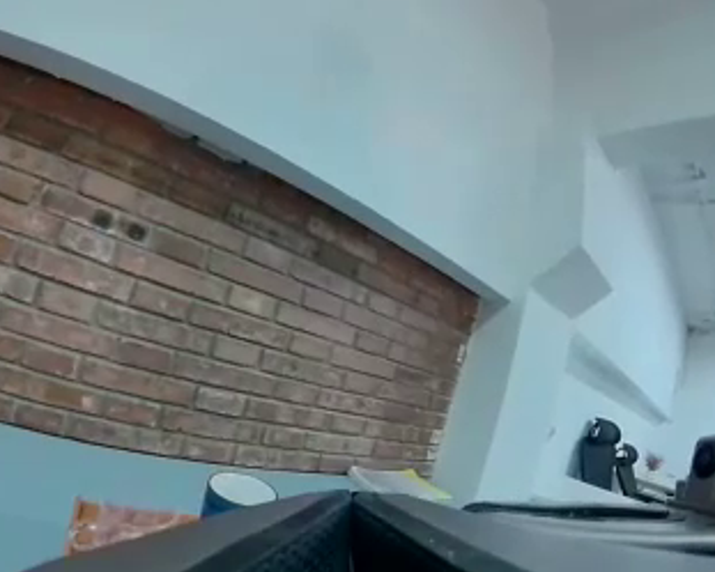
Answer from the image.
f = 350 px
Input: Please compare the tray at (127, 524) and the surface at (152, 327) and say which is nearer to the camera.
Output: The tray at (127, 524) is in front.
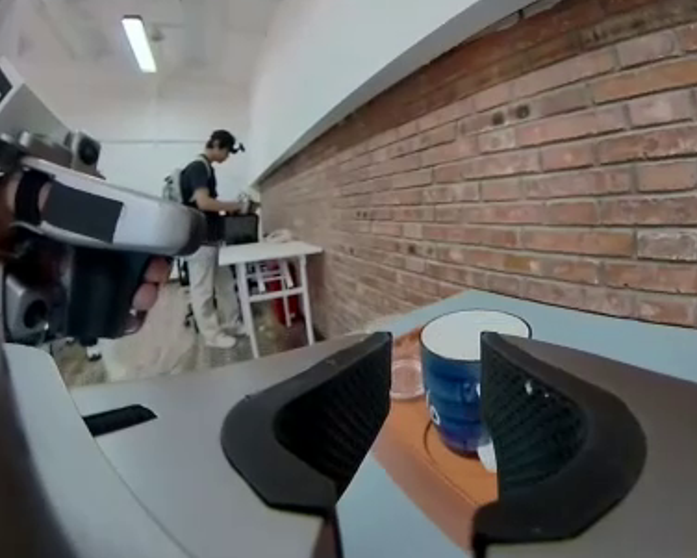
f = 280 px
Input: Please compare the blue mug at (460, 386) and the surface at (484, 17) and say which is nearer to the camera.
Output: The blue mug at (460, 386) is in front.
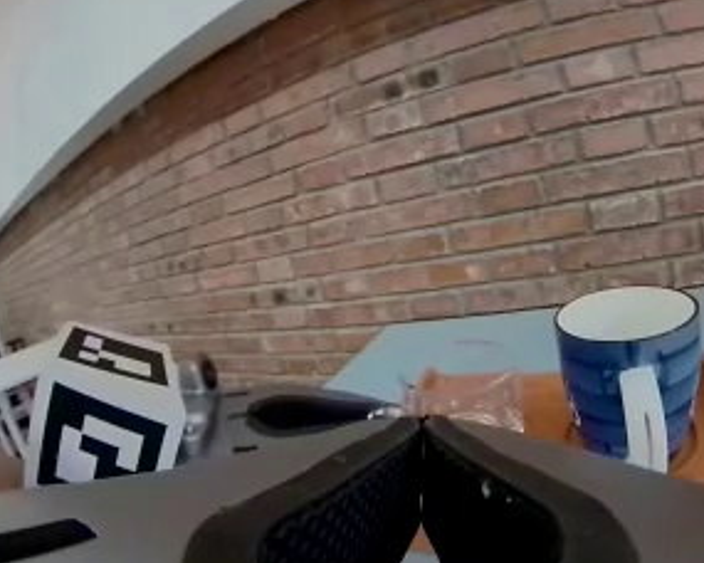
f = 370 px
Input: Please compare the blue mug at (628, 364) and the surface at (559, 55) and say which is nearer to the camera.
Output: The blue mug at (628, 364) is in front.
